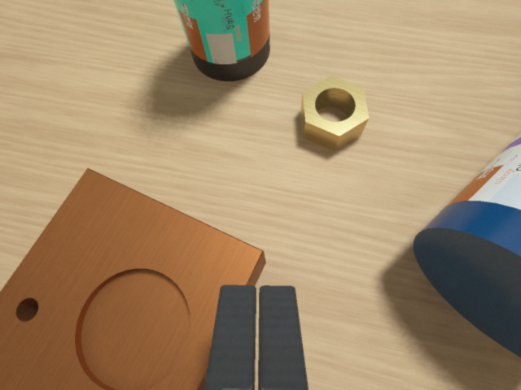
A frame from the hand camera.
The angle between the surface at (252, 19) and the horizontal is 90°.
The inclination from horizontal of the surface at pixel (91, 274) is 0°.
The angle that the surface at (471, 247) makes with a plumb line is 0°.
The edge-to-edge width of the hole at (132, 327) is 0.045 m.
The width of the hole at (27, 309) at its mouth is 0.009 m.
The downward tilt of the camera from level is 70°.
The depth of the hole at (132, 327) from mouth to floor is 0.004 m.
